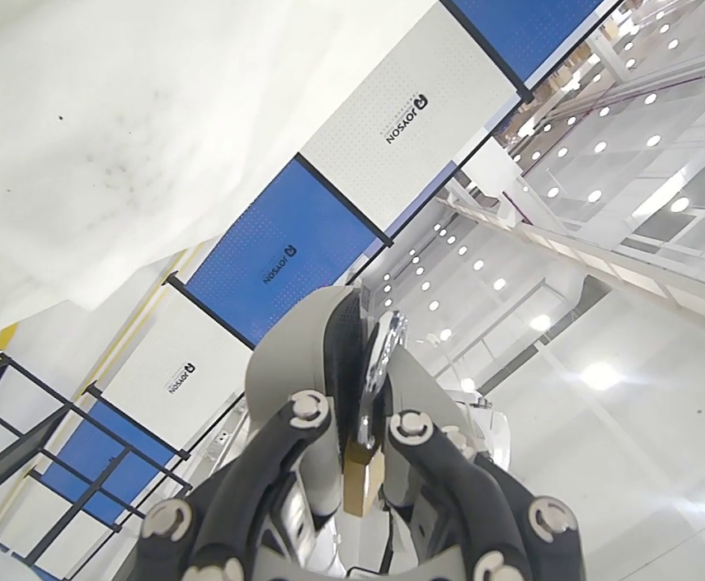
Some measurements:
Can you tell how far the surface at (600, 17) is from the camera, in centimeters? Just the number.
257.1
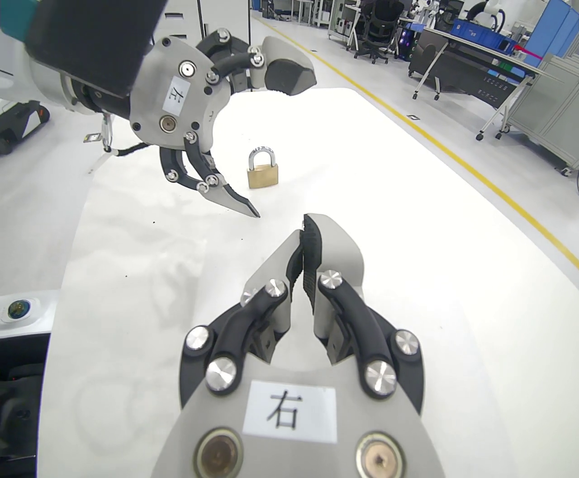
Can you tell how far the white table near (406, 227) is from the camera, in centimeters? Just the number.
29.4
